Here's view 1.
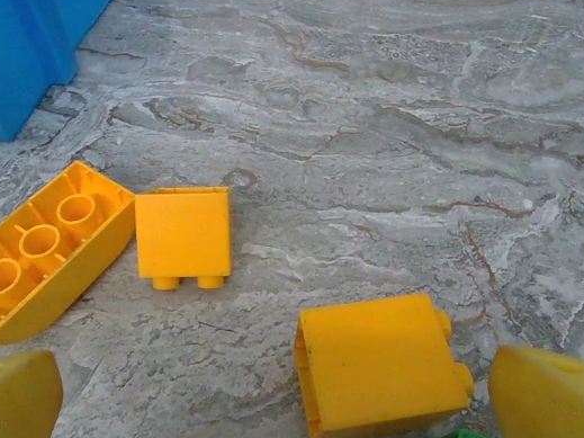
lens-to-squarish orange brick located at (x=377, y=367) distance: 118 mm
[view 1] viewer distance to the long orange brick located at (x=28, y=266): 142 mm
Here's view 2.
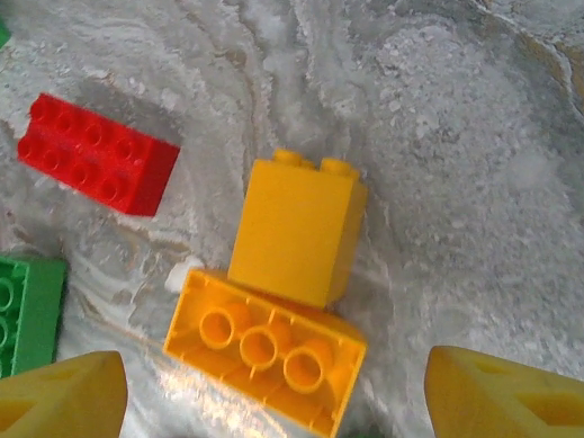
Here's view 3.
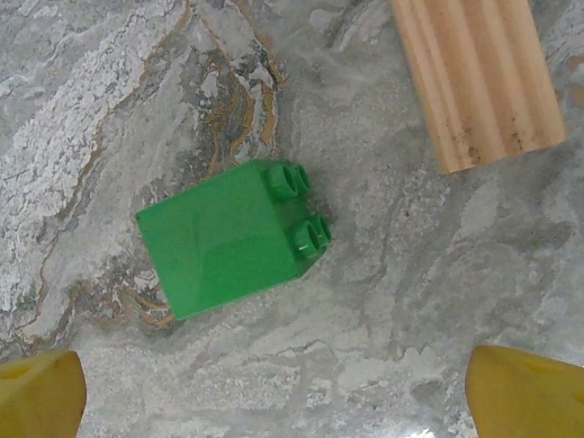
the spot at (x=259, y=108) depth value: 138 mm
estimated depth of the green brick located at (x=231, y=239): 111 mm
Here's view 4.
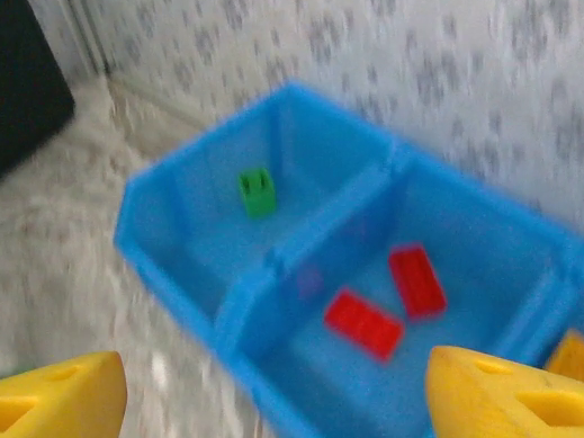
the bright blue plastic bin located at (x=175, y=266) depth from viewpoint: 446 mm
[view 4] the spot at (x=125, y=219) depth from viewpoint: 383 mm
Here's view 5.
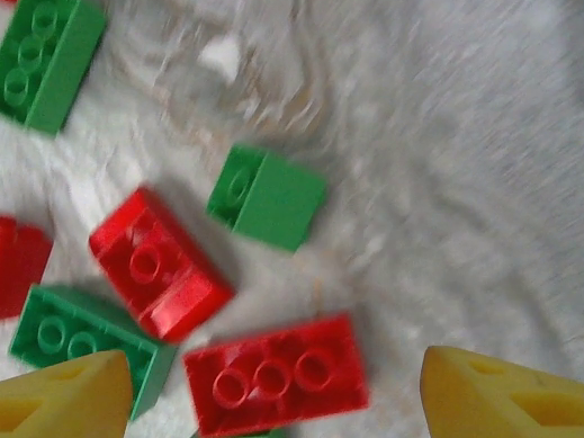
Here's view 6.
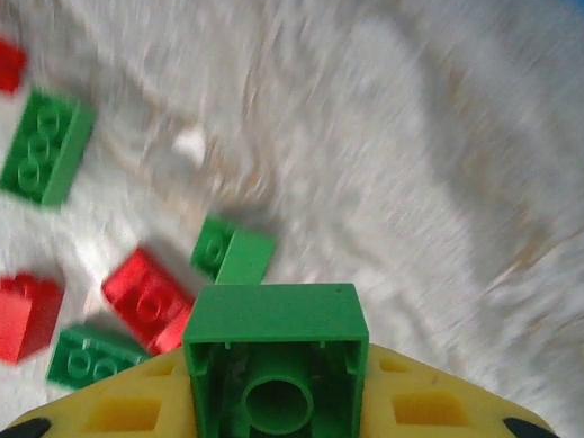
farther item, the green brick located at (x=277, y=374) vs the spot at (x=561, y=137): the spot at (x=561, y=137)
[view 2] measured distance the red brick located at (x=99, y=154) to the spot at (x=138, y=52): 53 mm
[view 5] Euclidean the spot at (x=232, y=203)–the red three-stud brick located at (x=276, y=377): 67 mm
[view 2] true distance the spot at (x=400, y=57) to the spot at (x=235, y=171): 73 mm
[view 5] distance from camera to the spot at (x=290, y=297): 182 mm
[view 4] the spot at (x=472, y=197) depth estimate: 364 mm
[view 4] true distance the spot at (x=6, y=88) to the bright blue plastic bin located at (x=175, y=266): 294 mm
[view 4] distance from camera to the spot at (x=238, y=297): 309 mm
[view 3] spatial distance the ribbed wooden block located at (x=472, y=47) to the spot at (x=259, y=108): 63 mm
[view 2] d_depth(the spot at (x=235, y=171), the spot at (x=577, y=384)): 97 mm
